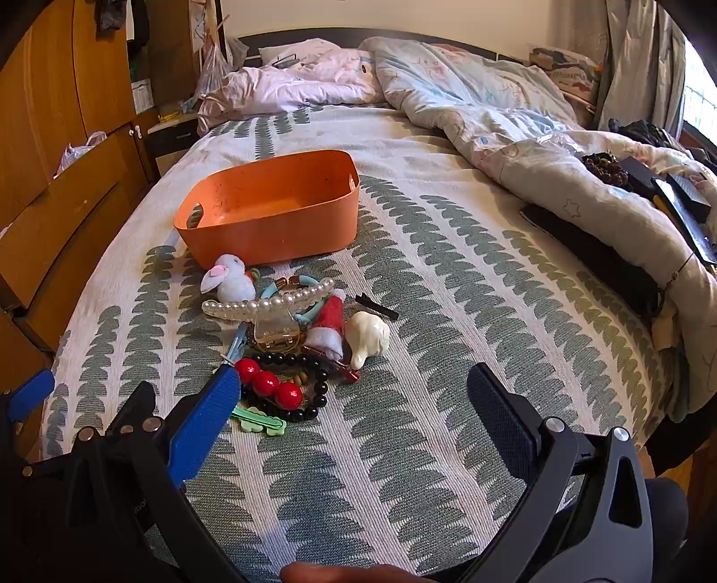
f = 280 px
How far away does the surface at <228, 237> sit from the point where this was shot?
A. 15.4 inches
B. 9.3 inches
B. 9.3 inches

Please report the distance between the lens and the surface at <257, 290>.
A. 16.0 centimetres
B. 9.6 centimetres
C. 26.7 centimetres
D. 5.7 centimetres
C. 26.7 centimetres

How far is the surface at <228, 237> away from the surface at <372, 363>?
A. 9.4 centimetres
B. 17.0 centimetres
B. 17.0 centimetres

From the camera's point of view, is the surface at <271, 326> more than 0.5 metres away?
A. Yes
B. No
B. No

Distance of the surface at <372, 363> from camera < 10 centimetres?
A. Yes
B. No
B. No

